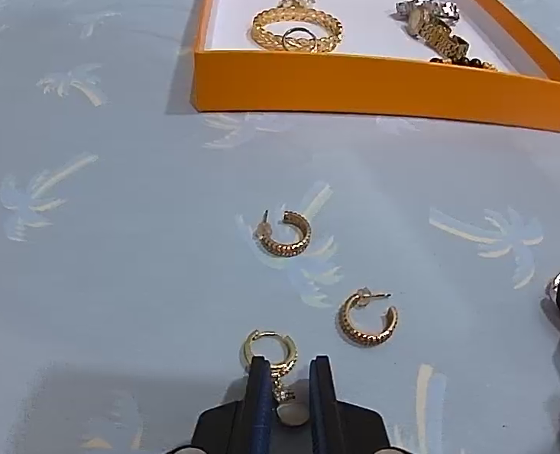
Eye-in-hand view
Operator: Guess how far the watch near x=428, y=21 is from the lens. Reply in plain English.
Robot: Looking through the camera, the watch near x=428, y=21 is about 0.287 m away.
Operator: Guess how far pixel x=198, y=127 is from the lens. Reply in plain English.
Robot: Looking through the camera, pixel x=198, y=127 is about 0.210 m away.
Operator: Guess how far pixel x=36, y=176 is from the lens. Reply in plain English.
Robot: Looking through the camera, pixel x=36, y=176 is about 0.183 m away.
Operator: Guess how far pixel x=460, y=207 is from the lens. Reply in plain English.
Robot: Looking through the camera, pixel x=460, y=207 is about 0.183 m away.
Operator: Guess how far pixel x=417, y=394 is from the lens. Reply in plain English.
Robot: Looking through the camera, pixel x=417, y=394 is about 0.128 m away.
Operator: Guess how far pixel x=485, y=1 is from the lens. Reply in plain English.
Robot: Looking through the camera, pixel x=485, y=1 is about 0.311 m away.
